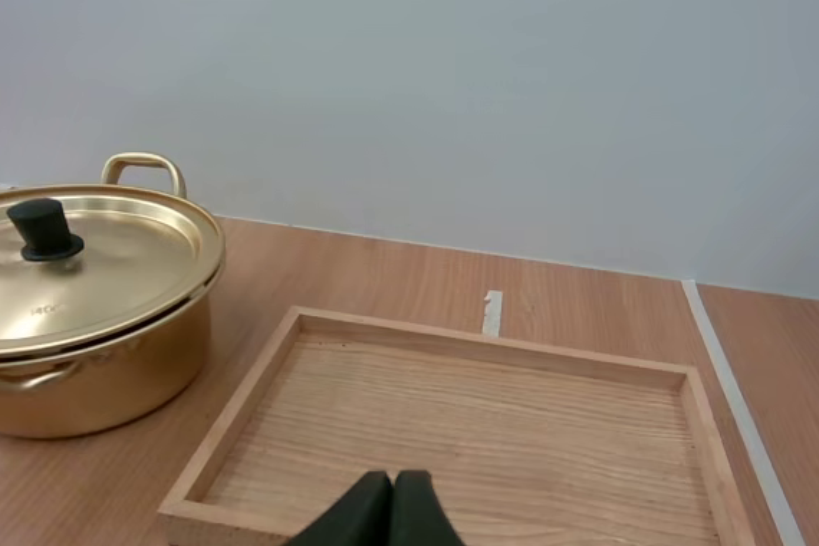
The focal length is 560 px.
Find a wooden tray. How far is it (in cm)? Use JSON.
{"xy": [486, 424], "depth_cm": 31.3}
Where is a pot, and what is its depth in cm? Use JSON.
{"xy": [82, 361], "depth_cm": 25.1}
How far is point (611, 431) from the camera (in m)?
0.32
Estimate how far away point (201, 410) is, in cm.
31.3
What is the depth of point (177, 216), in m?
0.34
